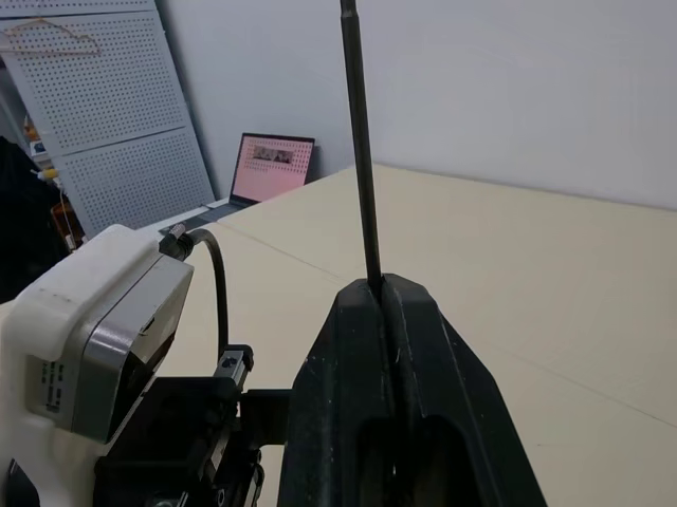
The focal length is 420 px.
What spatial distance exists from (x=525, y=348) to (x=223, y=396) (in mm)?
290

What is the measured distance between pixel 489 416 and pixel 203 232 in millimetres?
132

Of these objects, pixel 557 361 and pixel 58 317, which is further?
pixel 557 361

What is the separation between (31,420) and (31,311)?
0.029m

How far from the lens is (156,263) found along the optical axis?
0.405 ft

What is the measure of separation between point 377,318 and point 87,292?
0.073m

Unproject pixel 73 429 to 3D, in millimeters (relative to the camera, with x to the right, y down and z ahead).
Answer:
(-66, 43, 104)

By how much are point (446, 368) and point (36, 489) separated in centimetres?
11.3

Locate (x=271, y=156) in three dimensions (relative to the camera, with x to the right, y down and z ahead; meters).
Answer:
(-0.157, -0.254, 1.045)

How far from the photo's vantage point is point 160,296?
0.114 meters

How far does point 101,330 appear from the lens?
98mm

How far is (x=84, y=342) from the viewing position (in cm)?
9.5

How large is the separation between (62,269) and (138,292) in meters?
0.019

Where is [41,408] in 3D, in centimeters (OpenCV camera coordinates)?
(-7.1, 3.7, 10.0)

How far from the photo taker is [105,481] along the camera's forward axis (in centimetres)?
11.5

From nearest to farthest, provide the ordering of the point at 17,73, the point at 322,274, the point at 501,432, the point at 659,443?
1. the point at 501,432
2. the point at 659,443
3. the point at 322,274
4. the point at 17,73

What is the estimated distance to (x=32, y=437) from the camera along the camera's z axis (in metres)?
0.101

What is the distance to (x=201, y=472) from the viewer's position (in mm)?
119

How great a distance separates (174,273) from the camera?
12.4 cm

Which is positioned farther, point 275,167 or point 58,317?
point 275,167

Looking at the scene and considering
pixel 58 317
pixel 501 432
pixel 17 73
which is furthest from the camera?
pixel 17 73

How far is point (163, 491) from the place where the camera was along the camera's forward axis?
0.373ft

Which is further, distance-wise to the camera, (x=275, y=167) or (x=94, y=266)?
(x=275, y=167)
